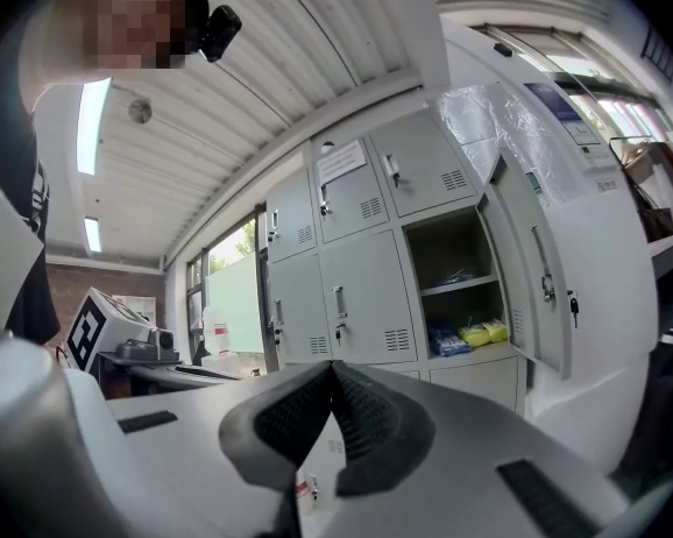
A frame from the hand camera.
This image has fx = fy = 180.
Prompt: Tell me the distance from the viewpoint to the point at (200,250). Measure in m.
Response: 2.787 m

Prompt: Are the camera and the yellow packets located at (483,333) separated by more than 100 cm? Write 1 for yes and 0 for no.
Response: 0

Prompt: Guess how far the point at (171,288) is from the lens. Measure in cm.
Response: 268.3 cm

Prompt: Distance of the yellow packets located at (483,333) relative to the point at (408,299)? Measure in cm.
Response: 27.7 cm

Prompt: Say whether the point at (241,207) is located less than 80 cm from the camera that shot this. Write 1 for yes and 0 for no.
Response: 0

